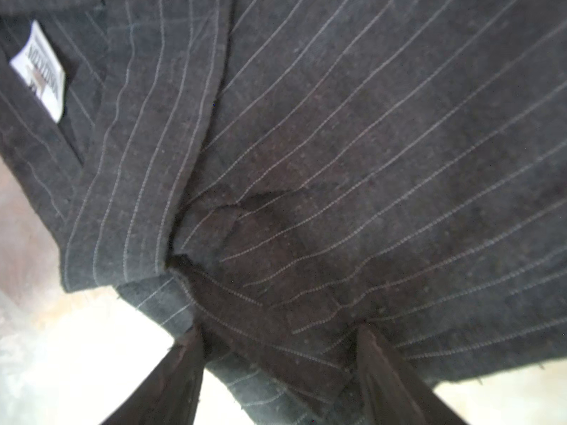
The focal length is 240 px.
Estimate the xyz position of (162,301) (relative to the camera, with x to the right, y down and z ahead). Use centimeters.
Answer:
(-5.6, 3.8, 10.9)

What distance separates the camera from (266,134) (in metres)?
0.096

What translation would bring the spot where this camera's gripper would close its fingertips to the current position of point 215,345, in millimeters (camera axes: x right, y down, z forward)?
(-25, 1, 2)

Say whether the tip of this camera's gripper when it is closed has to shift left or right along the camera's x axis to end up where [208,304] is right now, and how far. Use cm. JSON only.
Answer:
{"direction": "left", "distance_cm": 2.9}

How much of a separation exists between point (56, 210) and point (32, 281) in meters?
0.060

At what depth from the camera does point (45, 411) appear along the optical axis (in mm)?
150

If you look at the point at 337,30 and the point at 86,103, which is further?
the point at 86,103

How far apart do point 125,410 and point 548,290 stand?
129mm

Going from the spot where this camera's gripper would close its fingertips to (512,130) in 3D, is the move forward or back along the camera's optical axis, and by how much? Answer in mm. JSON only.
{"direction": "back", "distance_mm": 20}

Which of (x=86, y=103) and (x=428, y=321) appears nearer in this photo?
(x=428, y=321)

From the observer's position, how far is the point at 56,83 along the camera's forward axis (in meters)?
0.109

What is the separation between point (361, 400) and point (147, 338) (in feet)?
0.362

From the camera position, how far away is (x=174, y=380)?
7.3cm

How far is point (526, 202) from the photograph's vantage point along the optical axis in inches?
3.03

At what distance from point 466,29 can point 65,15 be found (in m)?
0.163

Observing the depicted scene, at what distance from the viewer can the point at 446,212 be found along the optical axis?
3.34 inches

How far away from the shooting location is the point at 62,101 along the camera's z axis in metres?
0.110

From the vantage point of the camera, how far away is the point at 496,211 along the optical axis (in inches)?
3.15

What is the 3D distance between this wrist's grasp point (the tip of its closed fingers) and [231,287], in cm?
2.8

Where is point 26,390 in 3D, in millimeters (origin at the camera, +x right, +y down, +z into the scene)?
(-169, 109, 151)

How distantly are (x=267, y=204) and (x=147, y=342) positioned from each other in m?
0.101

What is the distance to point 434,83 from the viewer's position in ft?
0.262

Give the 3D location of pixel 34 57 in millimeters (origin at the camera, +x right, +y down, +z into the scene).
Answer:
(-121, -70, 110)
